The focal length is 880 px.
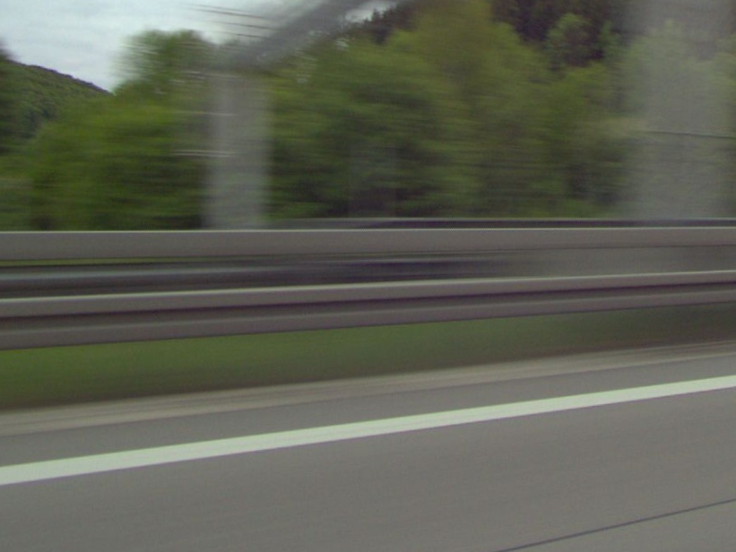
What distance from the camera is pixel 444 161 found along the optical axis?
4504 cm

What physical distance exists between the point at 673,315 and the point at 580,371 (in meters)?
2.15

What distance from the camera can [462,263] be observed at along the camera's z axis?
10653mm

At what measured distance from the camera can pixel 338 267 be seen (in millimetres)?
10097

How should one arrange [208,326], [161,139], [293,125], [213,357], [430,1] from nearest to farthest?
[208,326] → [213,357] → [430,1] → [161,139] → [293,125]

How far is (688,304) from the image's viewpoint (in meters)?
8.80

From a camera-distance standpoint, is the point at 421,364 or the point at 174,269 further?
the point at 174,269

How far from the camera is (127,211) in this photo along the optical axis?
4210 centimetres

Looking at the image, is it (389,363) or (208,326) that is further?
(389,363)

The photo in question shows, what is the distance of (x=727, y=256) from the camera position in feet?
29.7

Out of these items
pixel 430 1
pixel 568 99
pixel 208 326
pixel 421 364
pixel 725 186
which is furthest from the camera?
pixel 568 99

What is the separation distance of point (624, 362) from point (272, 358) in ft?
9.88

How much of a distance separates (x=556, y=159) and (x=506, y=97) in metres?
6.06

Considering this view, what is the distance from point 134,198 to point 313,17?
2270 centimetres

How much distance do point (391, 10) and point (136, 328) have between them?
45.0 ft

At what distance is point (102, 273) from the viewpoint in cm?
923

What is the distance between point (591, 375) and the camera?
704cm

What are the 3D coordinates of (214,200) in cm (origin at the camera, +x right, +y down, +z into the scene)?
(-709, -346, 4265)

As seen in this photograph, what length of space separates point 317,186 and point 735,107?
32830 mm

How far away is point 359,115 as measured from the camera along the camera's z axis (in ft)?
140

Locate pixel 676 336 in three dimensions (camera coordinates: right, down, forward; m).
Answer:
(3.10, 0.60, 8.66)

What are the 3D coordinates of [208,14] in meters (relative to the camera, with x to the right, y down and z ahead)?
(-4.74, -7.55, 26.73)

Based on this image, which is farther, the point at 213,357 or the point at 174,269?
the point at 174,269
